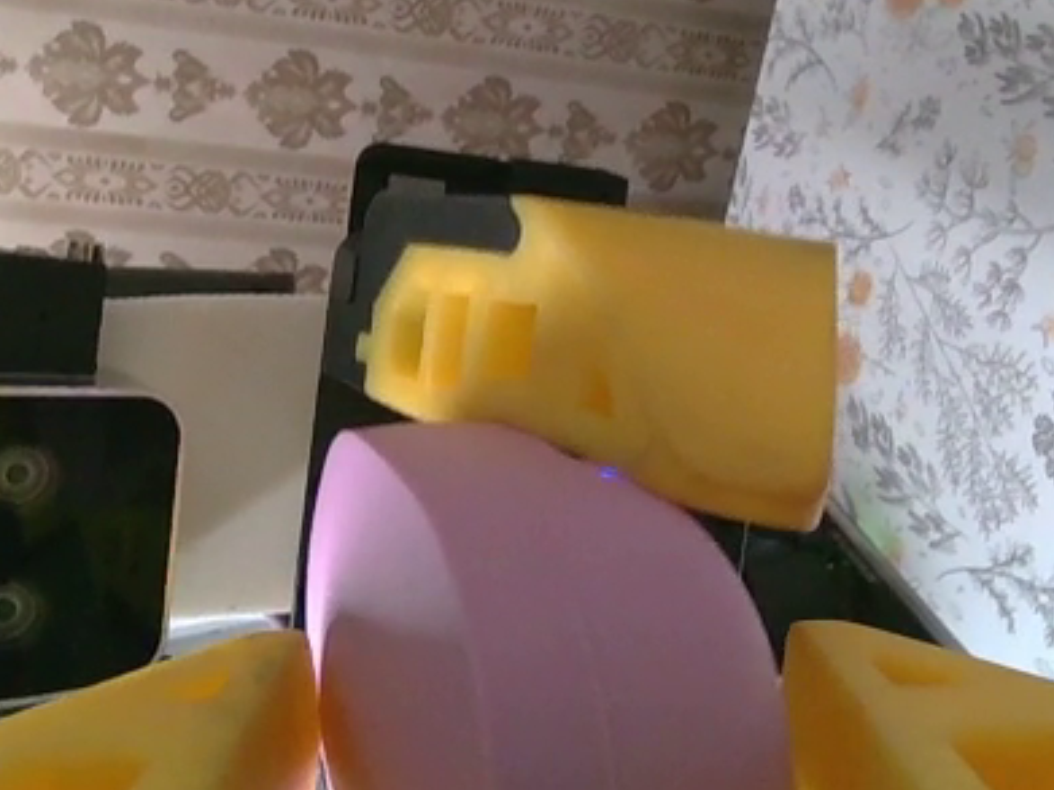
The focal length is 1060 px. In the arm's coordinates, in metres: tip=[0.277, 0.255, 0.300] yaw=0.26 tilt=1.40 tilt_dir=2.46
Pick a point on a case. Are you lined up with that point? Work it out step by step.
Case: pixel (532, 651)
Spot straight below the gripper: (552, 672)
Offset right in the picture ≈ 0.023 m
Offset up in the picture ≈ -0.002 m
Picture right, in the arm's axes = (cos(yaw), sin(yaw)) = (cos(0.26), sin(0.26)) = (0.966, 0.257)
Picture up, in the arm's axes = (-sin(yaw), cos(yaw)) = (-0.257, 0.966)
Move = offset right * picture right + offset up * picture up = 0.023 * (0.966, 0.257) + (-0.002) * (-0.257, 0.966) = (0.023, 0.004) m
Target = tip + move = (0.277, 0.255) + (0.023, 0.004) = (0.300, 0.259) m
Distance to move = sqrt(0.023^2 + 0.004^2) = 0.023 m
Lined up (within 0.02 m)? 0.023 >= 0.02, so no
